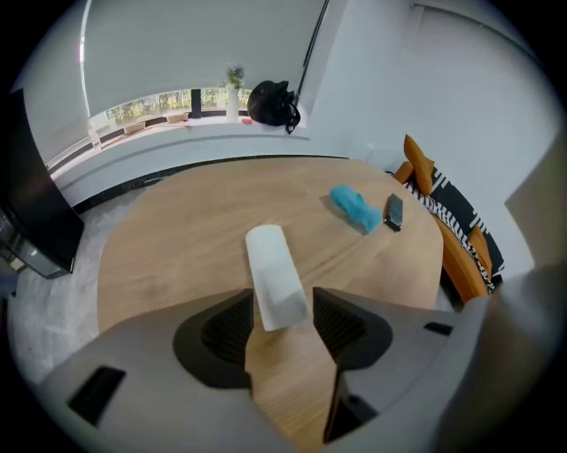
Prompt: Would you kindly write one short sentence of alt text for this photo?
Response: A gripper points toward a white object on a rounded wooden table, with a crumpled teal item and a small dark object nearby.

Prompt: Is pixel x=377, y=179 less than 90 cm out from the lens?
Response: yep

Prompt: Which is farther out, the point at x=268, y=261 or pixel x=389, y=129?
Response: pixel x=389, y=129

Prompt: Compute the depth of pixel x=230, y=204 in camera coordinates. No need to be exact.
Response: approx. 20 cm

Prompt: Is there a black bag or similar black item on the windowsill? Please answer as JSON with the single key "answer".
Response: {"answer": "yes"}

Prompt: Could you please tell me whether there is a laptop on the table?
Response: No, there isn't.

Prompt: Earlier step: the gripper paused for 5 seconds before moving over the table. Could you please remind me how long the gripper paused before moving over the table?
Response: 5 seconds.

